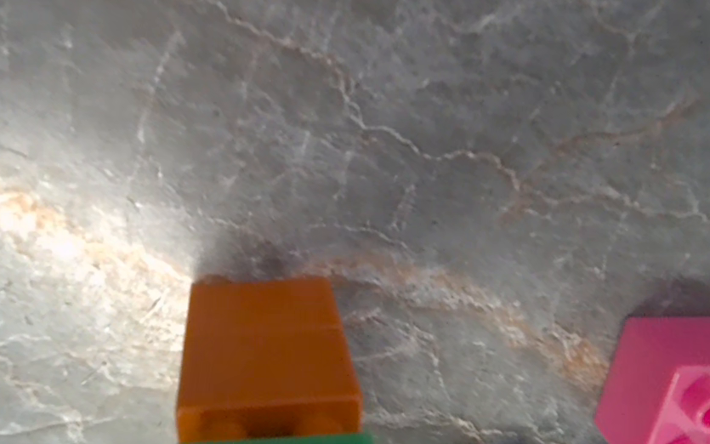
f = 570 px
<question>Which is the more faraway one, the point at (18,223) or the point at (559,194)?</question>
<answer>point at (559,194)</answer>
<question>What's the distance to the point at (410,19) from the camera position (inches)? Digits only.</question>
<answer>4.4</answer>
<question>Between the point at (624,378) and the point at (410,19), what's the distance (inches)? Digits only.</question>
<answer>3.9</answer>
<question>Is the distance from the camera to the point at (624,378) greater than the distance to the point at (567,82)? True or false?</question>
<answer>true</answer>
